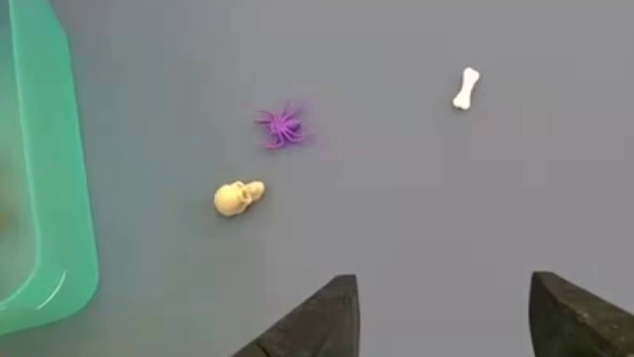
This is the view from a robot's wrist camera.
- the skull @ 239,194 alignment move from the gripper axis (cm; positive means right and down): (-8.6, 2.3)
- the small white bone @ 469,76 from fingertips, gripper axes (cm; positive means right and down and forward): (3.4, -2.9, 20.9)
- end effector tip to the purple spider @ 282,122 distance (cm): 19.8
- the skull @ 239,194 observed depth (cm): 25.8
